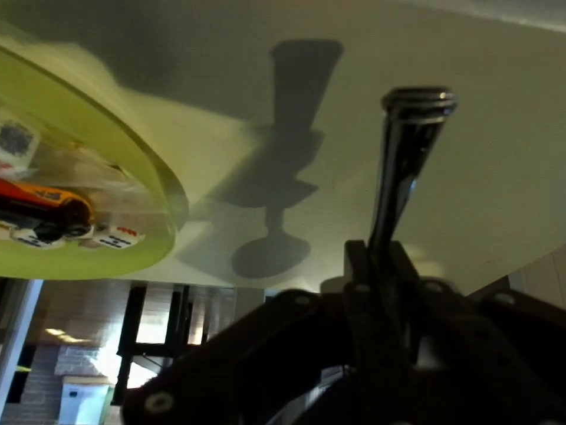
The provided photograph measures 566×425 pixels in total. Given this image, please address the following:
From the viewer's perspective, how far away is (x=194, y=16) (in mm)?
121

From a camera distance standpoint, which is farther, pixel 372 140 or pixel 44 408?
pixel 44 408

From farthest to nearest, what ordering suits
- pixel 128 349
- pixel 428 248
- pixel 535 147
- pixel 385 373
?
pixel 128 349, pixel 428 248, pixel 535 147, pixel 385 373

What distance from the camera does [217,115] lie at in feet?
0.51

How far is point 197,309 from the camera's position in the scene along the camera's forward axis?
3.38m

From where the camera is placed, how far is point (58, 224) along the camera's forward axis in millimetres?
187

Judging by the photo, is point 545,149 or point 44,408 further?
point 44,408

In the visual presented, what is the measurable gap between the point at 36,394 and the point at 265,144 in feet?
17.60

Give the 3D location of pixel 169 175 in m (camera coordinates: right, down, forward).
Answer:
(-0.050, -0.017, 0.193)

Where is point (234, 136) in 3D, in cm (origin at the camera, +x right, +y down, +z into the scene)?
(-1.8, -2.9, 16.7)

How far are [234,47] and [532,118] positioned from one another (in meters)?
0.11

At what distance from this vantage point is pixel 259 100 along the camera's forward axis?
149 millimetres

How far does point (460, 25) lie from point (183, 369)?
0.374 ft

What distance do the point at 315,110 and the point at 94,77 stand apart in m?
0.07

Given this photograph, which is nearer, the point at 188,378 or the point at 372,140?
the point at 188,378

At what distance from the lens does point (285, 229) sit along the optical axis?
0.789ft

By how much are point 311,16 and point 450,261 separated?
0.20 meters

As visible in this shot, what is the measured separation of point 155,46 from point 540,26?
0.11m

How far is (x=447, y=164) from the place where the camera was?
7.02 inches

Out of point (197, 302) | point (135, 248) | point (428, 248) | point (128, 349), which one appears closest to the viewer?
point (135, 248)

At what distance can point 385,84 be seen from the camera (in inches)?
5.50

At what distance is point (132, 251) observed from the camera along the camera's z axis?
23.0 cm

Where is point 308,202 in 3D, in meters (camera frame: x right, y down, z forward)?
(0.013, -0.005, 0.211)
